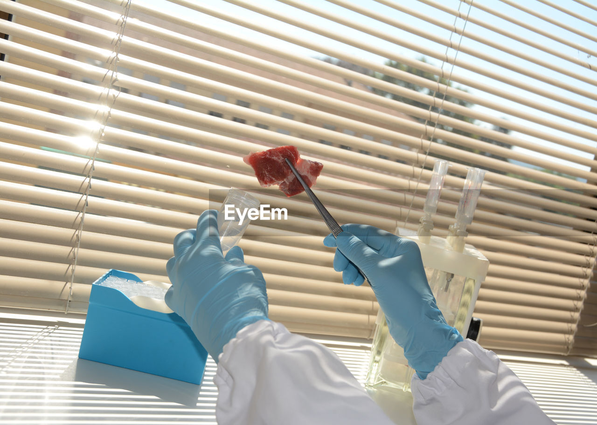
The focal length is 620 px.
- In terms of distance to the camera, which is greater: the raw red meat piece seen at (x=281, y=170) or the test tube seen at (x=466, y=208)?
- The test tube.
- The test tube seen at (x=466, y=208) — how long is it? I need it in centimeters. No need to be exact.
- 11 cm.
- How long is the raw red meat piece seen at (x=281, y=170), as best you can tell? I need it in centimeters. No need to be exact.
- 9 cm.
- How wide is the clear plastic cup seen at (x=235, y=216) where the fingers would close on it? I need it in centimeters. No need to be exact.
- 4 cm.
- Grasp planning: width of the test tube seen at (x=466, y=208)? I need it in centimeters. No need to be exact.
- 2 cm.
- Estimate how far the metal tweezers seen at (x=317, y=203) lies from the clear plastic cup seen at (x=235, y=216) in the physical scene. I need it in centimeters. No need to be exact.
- 9 cm.
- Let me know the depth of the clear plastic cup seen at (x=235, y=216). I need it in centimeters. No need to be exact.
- 68 cm.
